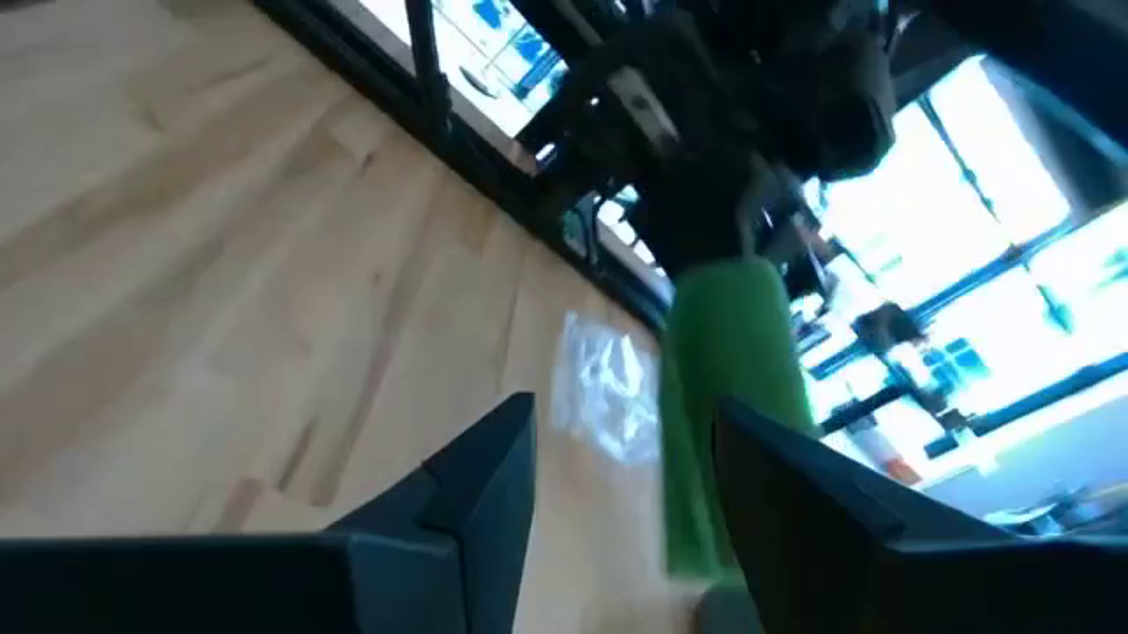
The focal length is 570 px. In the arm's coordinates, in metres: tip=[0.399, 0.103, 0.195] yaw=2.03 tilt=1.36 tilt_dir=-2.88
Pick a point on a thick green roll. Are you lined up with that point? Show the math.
Thick green roll: pixel (730, 358)
Going straight down, the gripper lands: below the picture
Gap right in the picture ~ 0.058 m
Gap up in the picture ~ 0.066 m
Picture right, in the arm's axes = (cos(yaw), sin(yaw)) = (cos(2.03), sin(2.03)) = (-0.443, 0.896)
Picture up, in the arm's axes = (-sin(yaw), cos(yaw)) = (-0.896, -0.443)
Move = gap right * picture right + gap up * picture up = 0.058 * (-0.443, 0.896) + 0.066 * (-0.896, -0.443) = (-0.085, 0.023) m
Goal = tip + move = (0.399, 0.103) + (-0.085, 0.023) = (0.314, 0.126) m
Length of the move = sqrt((-0.085)**2 + 0.023**2) = 0.088 m
Lined up (within 0.02 m)? 0.088 >= 0.02, so no
